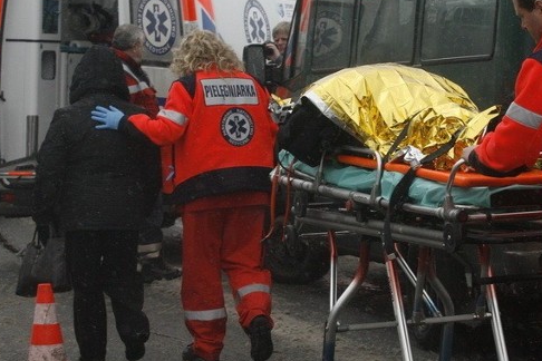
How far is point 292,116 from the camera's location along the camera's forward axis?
5.64 metres

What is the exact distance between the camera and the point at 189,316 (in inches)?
273

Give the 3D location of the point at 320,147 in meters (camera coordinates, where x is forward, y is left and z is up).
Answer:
(5.64, -0.21, 0.14)

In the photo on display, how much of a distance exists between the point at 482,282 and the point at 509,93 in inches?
63.5

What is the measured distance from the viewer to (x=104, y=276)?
693cm

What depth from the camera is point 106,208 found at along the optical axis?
6.76 m

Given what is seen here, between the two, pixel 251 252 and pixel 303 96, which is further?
pixel 251 252

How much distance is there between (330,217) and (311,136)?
35 cm

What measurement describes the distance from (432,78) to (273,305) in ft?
10.8

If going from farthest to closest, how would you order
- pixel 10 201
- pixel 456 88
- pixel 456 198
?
pixel 10 201 > pixel 456 88 > pixel 456 198

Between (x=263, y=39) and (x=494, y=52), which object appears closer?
(x=494, y=52)

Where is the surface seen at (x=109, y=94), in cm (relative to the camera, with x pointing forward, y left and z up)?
(703, 84, 45)

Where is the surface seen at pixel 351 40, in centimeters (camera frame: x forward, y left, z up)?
(820, -49, 86)

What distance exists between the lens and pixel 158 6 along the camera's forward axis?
35.5 ft

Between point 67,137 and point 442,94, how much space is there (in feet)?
6.85

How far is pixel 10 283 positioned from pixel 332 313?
16.3 feet

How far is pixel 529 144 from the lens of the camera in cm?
443

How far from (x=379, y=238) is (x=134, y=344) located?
2113 mm

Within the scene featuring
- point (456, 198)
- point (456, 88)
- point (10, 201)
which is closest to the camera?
point (456, 198)

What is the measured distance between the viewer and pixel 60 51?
449 inches

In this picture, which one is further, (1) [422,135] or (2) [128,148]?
(2) [128,148]

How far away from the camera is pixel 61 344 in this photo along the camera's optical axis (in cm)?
638

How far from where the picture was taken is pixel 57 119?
6878 mm
